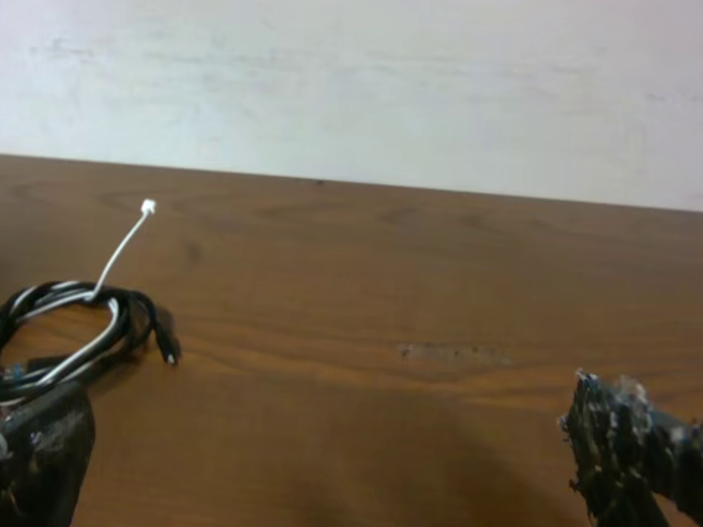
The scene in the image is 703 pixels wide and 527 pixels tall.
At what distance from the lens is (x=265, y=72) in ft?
1.769

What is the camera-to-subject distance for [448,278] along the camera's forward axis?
43.2 centimetres

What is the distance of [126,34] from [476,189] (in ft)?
1.485

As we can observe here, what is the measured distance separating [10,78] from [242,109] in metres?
0.298

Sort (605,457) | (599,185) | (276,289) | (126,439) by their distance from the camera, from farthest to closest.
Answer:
1. (599,185)
2. (276,289)
3. (126,439)
4. (605,457)

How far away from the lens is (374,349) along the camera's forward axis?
350 mm

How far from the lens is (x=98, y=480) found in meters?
0.248

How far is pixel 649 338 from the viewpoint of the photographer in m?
0.381

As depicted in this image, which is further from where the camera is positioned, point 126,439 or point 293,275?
point 293,275

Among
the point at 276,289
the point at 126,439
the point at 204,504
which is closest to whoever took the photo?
the point at 204,504

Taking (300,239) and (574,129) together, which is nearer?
(300,239)

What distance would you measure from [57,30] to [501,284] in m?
0.567

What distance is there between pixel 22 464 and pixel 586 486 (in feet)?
0.323

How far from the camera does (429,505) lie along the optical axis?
0.253m

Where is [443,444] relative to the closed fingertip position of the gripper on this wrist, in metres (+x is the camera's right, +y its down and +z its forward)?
(0.060, 0.073, 0.192)

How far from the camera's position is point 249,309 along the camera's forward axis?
1.242 ft

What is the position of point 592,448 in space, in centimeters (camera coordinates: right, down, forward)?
(4.5, 3.5, 9.2)

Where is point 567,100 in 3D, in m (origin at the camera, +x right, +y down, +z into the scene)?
(0.238, -0.181, 0.537)

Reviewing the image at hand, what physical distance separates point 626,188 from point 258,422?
51.7 cm

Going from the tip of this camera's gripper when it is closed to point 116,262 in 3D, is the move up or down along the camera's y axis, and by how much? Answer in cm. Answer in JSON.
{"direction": "up", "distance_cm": 3.5}

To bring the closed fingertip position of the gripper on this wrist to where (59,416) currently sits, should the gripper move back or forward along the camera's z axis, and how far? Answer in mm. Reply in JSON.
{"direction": "back", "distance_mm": 17}

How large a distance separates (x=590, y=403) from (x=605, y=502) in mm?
17

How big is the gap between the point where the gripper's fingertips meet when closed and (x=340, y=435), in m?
0.203

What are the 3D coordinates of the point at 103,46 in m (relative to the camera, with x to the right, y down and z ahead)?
(-0.291, -0.256, 0.535)

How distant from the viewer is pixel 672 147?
55.5 centimetres

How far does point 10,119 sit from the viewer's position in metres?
0.589
